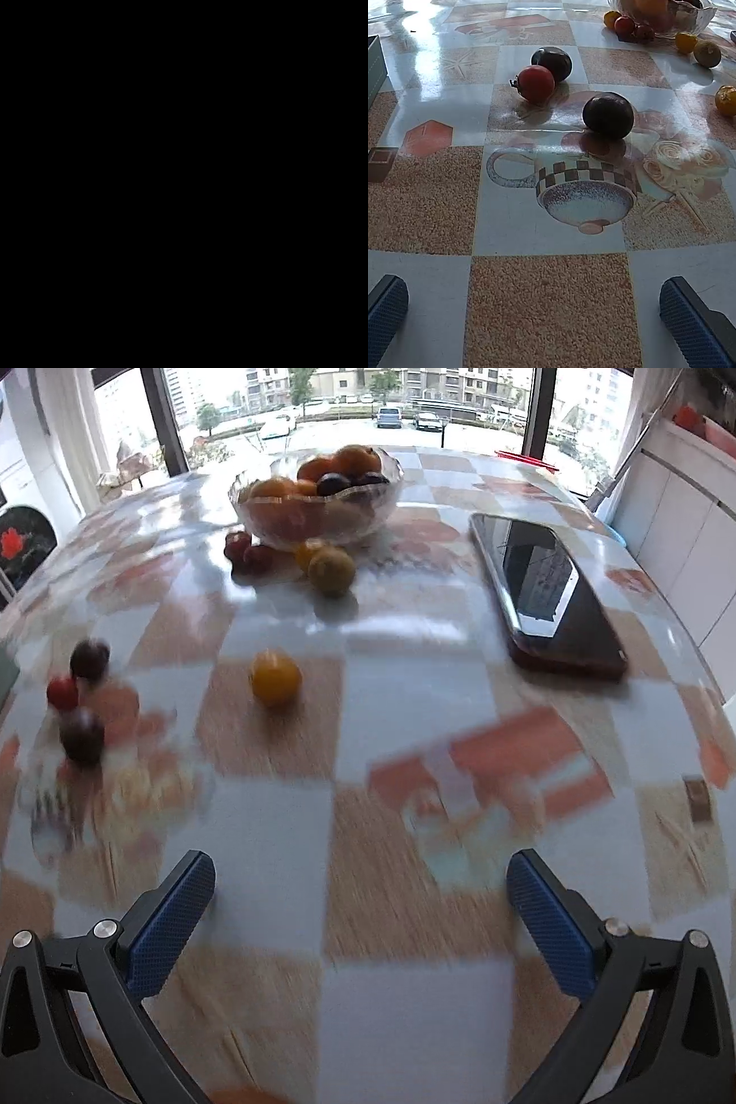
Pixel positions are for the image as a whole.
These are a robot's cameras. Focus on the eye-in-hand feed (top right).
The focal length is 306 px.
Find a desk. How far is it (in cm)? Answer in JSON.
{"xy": [549, 313], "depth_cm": 10.9}
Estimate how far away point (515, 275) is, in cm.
11.8
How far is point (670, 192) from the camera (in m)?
0.144
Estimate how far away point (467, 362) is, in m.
0.096
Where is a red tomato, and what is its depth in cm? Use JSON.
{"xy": [537, 82], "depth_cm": 17.4}
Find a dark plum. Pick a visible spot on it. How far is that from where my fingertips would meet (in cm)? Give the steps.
Where the fingertips would meet: pixel (532, 270), depth ≈ 13.1 cm
Dark plum: pixel (608, 114), depth ≈ 15.5 cm
Ahead = object depth - fingertip depth = 15.5 - 13.1 = 2.4 cm
Right of the fingertips ≈ 4.1 cm
Down from the fingertips ≈ -7.6 cm
Distance = sqrt(ahead^2 + right^2 + down^2) = sqrt(2.4^2 + 4.1^2 + (-7.6)^2) = 9.0 cm
